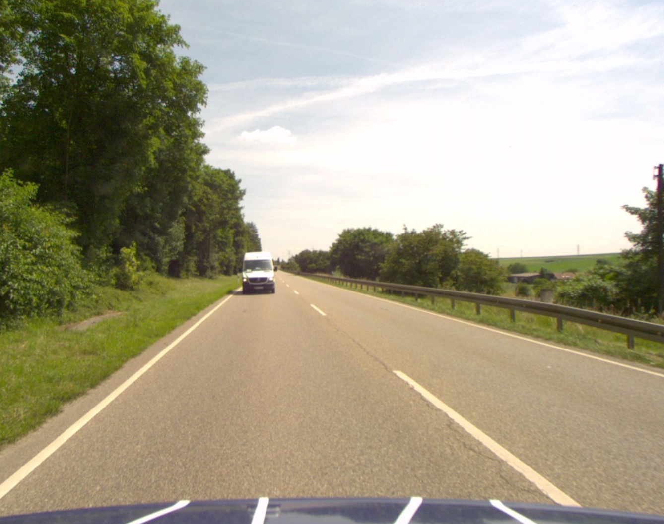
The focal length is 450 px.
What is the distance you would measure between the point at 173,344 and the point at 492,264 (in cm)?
1966

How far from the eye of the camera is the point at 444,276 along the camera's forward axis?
26.1 meters

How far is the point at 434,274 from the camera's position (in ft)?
83.6

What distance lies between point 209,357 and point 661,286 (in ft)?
92.0

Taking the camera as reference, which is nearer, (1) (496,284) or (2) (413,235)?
(1) (496,284)

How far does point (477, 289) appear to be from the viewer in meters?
24.3

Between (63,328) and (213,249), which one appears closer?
(63,328)

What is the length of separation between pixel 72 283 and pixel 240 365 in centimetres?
842

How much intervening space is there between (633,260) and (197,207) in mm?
36539

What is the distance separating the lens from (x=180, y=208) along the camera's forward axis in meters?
38.4

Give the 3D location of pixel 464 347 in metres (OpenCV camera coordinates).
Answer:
(2.58, 1.75, 9.73)

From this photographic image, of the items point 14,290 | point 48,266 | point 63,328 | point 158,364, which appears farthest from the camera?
point 63,328

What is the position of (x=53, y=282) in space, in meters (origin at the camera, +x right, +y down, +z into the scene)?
(-7.57, 0.56, 11.16)

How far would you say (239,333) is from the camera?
11.1 metres

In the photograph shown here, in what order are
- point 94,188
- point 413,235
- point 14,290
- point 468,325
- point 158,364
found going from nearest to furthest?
point 158,364 → point 14,290 → point 468,325 → point 94,188 → point 413,235

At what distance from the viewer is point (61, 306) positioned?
1168 cm

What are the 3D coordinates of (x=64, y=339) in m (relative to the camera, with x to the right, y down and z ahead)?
(-5.92, 1.70, 9.07)

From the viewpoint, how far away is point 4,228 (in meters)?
9.77

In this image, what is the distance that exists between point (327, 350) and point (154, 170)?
26.8 m

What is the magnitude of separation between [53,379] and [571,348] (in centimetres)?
958

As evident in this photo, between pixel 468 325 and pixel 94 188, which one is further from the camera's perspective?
pixel 94 188

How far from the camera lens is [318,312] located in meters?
16.1

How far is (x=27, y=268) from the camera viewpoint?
32.5ft
